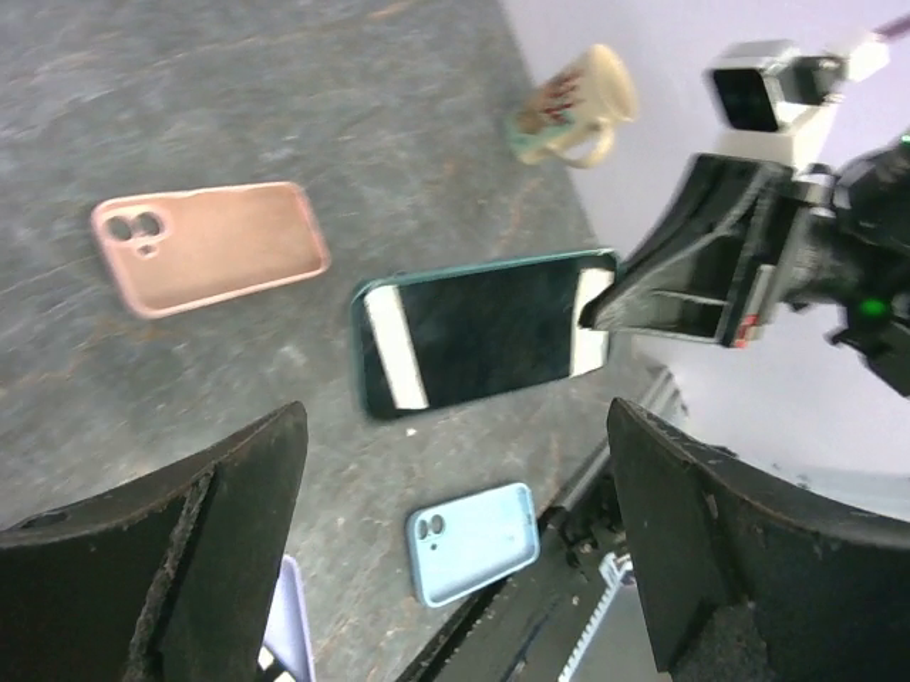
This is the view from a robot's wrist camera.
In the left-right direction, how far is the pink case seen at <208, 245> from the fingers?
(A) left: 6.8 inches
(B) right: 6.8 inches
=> (A) left: 6.8 inches
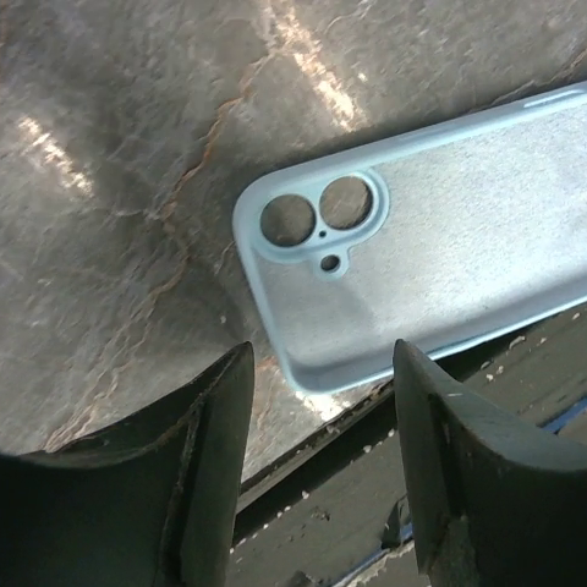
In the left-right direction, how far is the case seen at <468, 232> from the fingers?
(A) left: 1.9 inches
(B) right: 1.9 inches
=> (B) right: 1.9 inches
